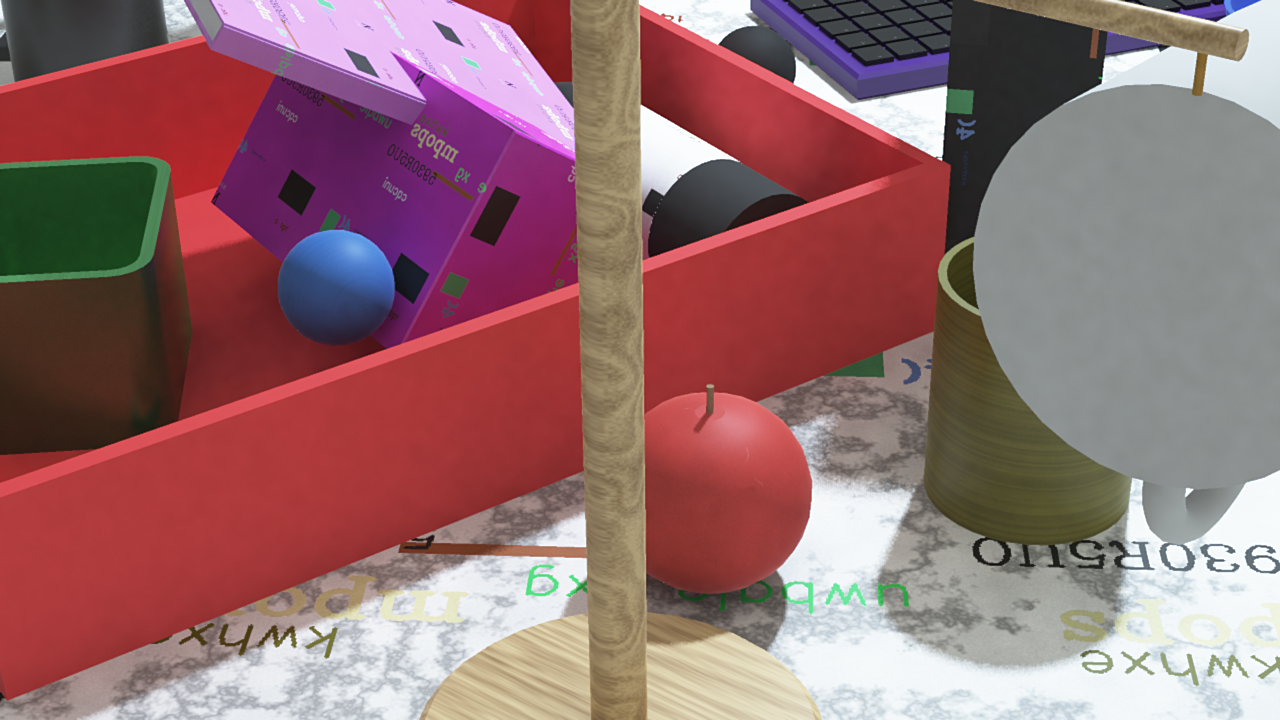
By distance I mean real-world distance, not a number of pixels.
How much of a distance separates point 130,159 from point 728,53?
0.264m

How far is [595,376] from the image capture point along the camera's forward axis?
22.72 inches

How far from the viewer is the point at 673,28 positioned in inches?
38.17

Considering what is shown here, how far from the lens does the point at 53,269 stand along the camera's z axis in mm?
874

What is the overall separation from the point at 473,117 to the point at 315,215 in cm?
9.0

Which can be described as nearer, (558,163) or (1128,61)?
(558,163)

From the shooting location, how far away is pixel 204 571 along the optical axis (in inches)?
28.08

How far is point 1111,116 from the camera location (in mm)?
454

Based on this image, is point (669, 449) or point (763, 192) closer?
point (669, 449)

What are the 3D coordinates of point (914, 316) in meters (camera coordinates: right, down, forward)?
(0.112, -0.018, 0.872)

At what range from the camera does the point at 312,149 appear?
2.828 feet

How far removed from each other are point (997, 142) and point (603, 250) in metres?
0.343

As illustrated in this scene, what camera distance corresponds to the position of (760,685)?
0.669m

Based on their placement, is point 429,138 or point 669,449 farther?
point 429,138

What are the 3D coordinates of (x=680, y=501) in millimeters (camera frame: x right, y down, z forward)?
(13, 46, 696)

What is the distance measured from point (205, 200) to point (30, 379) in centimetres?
21.3

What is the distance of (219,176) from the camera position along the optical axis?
0.996 meters
